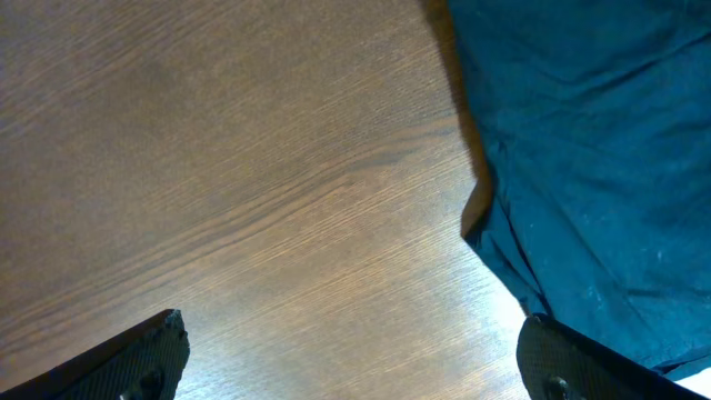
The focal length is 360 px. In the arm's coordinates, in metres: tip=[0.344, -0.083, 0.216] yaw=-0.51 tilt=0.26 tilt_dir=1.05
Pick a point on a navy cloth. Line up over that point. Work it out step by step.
Navy cloth: pixel (586, 70)
Going straight down, the gripper lands at: (353, 194)
Error right in the picture ~ 0.172 m
Error up in the picture ~ 0.101 m
Picture right, in the arm's axes = (cos(yaw), sin(yaw)) = (cos(-0.51), sin(-0.51)) = (0.873, -0.488)
Picture up, in the arm's axes = (-sin(yaw), cos(yaw)) = (0.488, 0.873)
Move = error right * picture right + error up * picture up = 0.172 * (0.873, -0.488) + 0.101 * (0.488, 0.873) = (0.199, 0.004) m
Target = tip + move = (0.344, -0.083) + (0.199, 0.004) = (0.543, -0.079) m
Length of the move = sqrt(0.199**2 + 0.004**2) = 0.199 m
Lined up already (within 0.02 m)? 0.199 >= 0.02, so no
